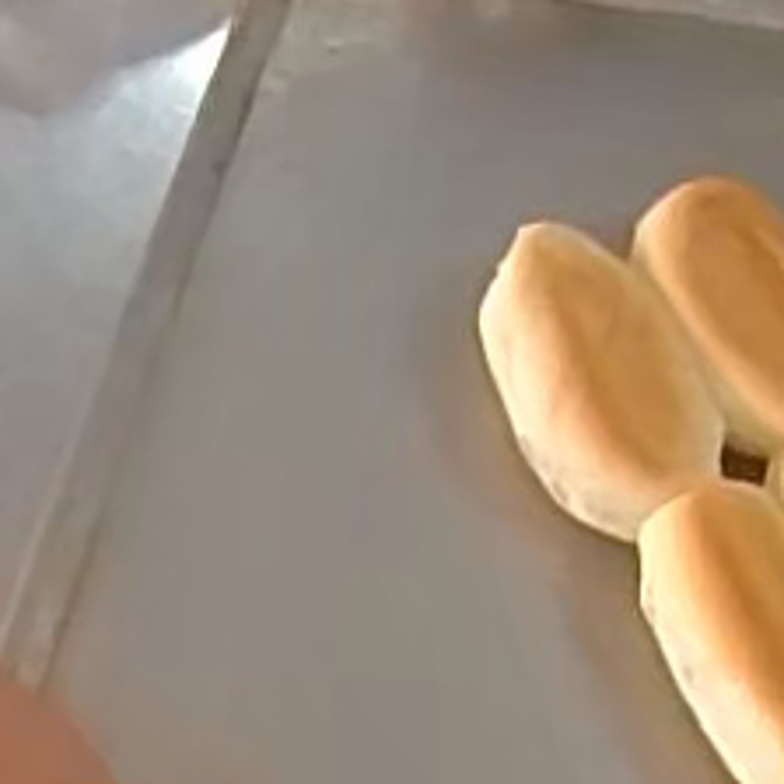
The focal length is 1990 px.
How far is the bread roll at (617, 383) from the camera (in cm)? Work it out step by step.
Opposite edges: (516, 231), (672, 498)
Actual size ≈ 7.8 cm
Size in pixels = sqrt((672 - 516)^2 + (498 - 231)^2) = 309 px
Depth = focal length * actual size / size in pixels = 1990 * 7.8 / 309 = 50.2 cm
